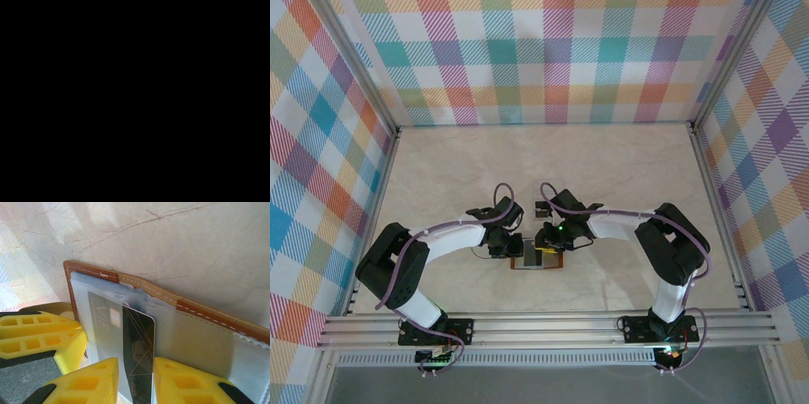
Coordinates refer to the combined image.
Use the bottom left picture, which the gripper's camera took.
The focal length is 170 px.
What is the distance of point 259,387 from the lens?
2.55 inches

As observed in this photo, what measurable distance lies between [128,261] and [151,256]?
0.63 inches

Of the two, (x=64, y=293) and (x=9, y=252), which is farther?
(x=9, y=252)

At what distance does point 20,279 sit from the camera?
227 mm

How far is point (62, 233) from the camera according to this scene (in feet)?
0.404

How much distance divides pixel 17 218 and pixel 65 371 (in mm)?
152

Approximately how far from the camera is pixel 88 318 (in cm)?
12.8

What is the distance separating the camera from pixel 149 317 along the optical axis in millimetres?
88

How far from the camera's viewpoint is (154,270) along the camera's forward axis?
0.085 meters

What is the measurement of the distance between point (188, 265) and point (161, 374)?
0.161ft

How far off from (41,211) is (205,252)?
0.130m

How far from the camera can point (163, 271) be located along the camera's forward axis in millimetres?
82

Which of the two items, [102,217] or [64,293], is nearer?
[102,217]

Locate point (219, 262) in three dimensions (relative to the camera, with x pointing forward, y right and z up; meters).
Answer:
(0.065, 0.034, 0.016)

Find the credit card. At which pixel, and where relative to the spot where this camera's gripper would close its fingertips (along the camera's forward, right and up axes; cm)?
(139, 358), offset (0.9, 0.2, 0.1)

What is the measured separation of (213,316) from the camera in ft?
0.224

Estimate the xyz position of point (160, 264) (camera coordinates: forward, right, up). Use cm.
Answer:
(8.2, 1.4, 2.0)

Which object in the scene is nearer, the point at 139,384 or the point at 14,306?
the point at 139,384
